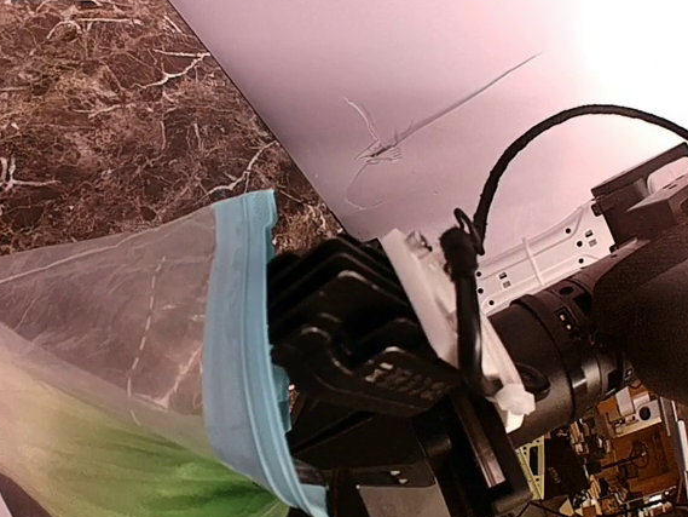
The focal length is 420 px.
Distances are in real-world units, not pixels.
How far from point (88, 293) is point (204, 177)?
0.702 feet

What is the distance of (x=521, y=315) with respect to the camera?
16.1 centimetres

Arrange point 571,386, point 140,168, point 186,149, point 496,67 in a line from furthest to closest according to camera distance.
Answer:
point 496,67, point 186,149, point 140,168, point 571,386

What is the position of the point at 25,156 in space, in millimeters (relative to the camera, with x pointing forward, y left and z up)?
(269, 265, 87)

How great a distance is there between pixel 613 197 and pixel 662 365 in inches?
13.02

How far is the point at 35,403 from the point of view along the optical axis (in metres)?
0.189

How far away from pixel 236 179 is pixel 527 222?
470 mm

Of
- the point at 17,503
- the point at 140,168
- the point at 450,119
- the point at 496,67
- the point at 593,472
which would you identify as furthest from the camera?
the point at 593,472

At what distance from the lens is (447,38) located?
53.3cm

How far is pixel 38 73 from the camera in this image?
0.300 m

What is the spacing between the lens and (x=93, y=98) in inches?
13.79

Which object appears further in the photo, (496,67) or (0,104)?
(496,67)

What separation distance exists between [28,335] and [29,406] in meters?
0.058

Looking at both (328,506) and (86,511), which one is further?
(86,511)

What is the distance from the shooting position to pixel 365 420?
0.141 meters

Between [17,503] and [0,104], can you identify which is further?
[0,104]

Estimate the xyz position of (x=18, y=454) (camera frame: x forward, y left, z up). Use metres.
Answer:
(0.176, 0.195, -0.119)

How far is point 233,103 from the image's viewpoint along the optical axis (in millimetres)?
552

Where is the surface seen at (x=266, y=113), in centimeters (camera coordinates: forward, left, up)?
(66.1, 12.8, 24.5)

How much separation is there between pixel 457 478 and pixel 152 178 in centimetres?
37.7

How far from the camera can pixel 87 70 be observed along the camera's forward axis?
35.4cm

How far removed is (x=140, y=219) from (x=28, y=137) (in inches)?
5.23

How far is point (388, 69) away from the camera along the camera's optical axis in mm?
580
